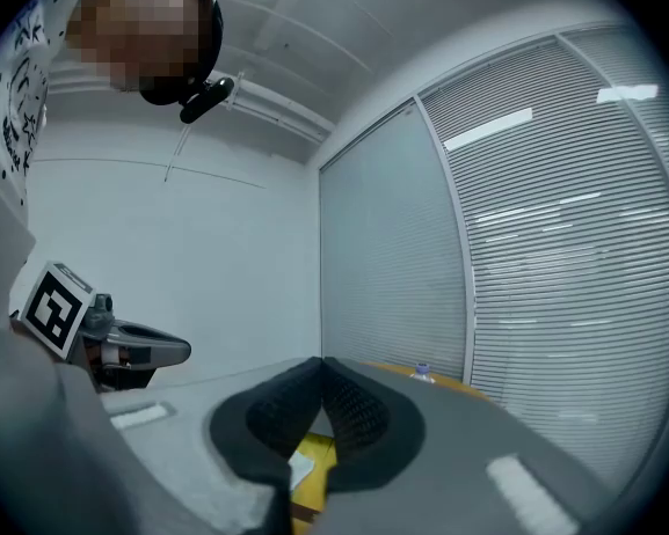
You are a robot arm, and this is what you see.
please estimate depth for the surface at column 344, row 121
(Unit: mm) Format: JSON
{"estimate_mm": 1433}
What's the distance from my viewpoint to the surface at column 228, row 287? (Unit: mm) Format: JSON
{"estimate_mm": 1222}
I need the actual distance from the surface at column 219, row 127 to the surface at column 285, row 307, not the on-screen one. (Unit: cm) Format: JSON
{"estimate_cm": 200.0}
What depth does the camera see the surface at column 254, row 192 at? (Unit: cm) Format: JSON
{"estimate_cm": 148.6}
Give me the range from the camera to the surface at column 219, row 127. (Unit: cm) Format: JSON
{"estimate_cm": 133.9}
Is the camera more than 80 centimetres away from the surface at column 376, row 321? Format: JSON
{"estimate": true}
